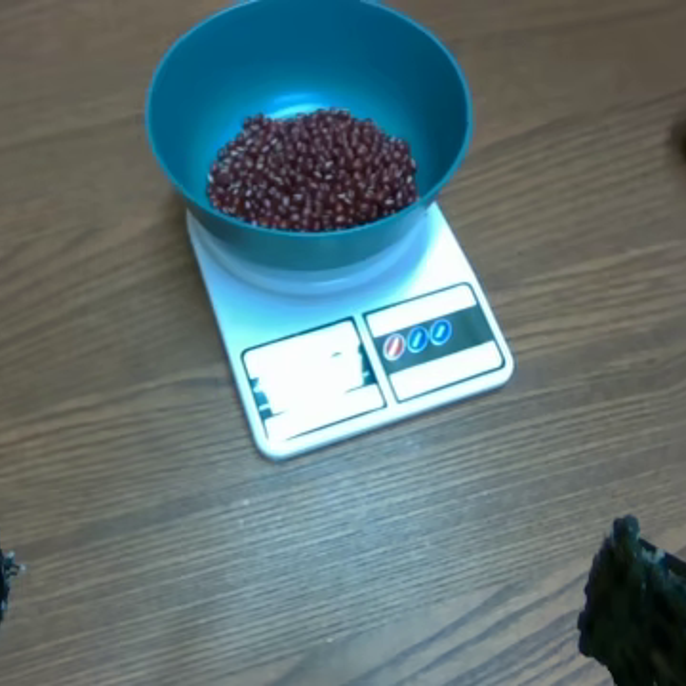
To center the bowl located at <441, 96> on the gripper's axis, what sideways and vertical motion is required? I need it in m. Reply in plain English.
To line the gripper up with the bowl located at <441, 96> in its own frame, it should move 0.074 metres to the right and 0.045 metres up.

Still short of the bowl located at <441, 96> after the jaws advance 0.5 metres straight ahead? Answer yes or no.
no

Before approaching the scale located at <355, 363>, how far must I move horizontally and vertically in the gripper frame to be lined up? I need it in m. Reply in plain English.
It's 0.027 metres to the right and 0.090 metres down in the gripper's frame.

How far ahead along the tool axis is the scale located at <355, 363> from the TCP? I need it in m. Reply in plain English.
Estimated 0.237 metres.

